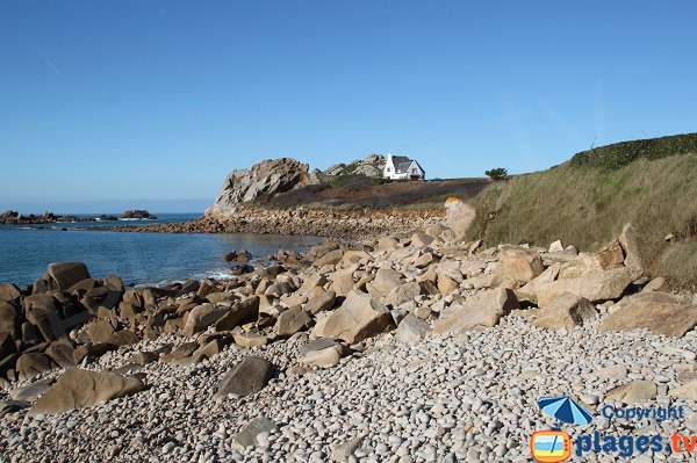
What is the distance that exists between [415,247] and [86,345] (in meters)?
9.15

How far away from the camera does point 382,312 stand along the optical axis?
8.94 meters

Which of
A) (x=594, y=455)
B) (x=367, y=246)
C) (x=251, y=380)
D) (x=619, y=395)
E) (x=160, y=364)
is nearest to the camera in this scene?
(x=594, y=455)

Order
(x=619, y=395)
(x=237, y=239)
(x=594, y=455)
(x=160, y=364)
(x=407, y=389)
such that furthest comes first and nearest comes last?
1. (x=237, y=239)
2. (x=160, y=364)
3. (x=407, y=389)
4. (x=619, y=395)
5. (x=594, y=455)

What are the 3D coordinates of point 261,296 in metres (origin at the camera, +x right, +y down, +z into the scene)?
(-2.11, 1.59, 12.94)

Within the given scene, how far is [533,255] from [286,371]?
5096 millimetres

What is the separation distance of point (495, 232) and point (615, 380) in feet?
32.6

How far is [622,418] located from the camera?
185 inches

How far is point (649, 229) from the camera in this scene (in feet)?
33.9

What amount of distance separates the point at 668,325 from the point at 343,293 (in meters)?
6.77

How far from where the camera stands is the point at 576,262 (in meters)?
9.12

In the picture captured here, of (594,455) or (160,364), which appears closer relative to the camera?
(594,455)

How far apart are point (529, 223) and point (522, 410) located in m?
10.2

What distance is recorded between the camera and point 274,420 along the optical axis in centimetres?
614

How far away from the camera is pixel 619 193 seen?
504 inches

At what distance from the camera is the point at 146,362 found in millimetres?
9484

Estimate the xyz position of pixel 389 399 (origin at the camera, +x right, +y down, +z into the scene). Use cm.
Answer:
(47, 192, 603)

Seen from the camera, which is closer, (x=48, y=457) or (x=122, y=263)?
(x=48, y=457)

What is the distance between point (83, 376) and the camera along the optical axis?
791 centimetres

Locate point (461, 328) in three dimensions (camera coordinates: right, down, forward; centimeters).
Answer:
(169, 146, 791)

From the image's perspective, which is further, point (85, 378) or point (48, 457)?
point (85, 378)

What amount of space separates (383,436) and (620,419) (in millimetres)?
2154

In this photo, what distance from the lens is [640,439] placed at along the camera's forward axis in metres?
4.36
